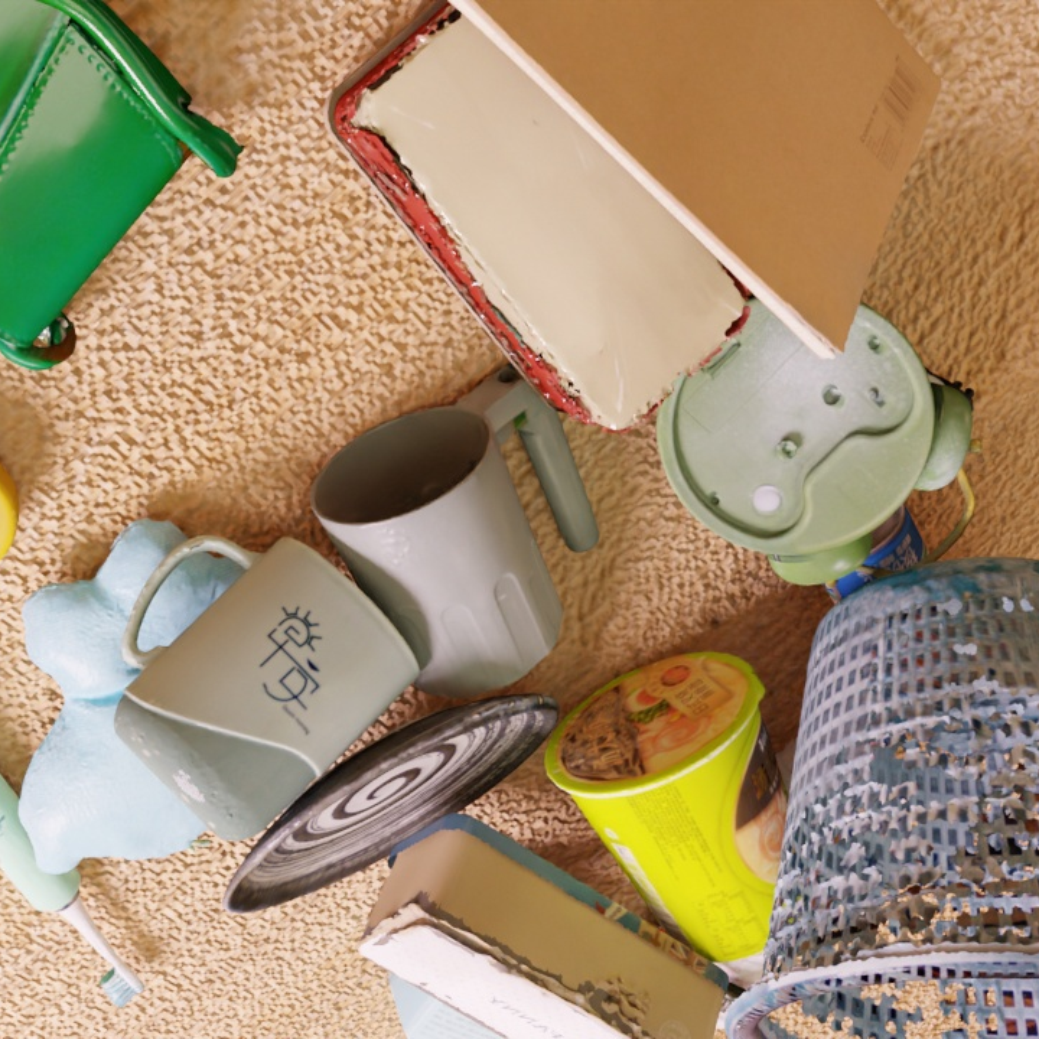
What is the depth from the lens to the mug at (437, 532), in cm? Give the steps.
Edges: (384, 421), (535, 668)
Real size parallel to the image plane ≈ 12.9 cm
Size in pixels = sqrt((535 - 384)^2 + (668 - 421)^2) = 289 px
Focal length ≈ 1320 px
Distance from the camera = focal length * real size / size in pixels = 1320 * 12.9 / 289 = 58.9 cm
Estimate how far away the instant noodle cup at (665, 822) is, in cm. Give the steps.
Edges: (731, 654), (731, 973)
Real size parallel to the image plane ≈ 15.8 cm
Size in pixels = 973 - 654 = 319 px
Distance from the camera = focal length * real size / size in pixels = 1320 * 15.8 / 319 = 65.4 cm
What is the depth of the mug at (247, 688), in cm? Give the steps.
Edges: (143, 763), (338, 570)
Real size parallel to the image plane ≈ 11.5 cm
Size in pixels = sqrt((338 - 143)^2 + (763 - 570)^2) = 274 px
Distance from the camera = focal length * real size / size in pixels = 1320 * 11.5 / 274 = 55.4 cm
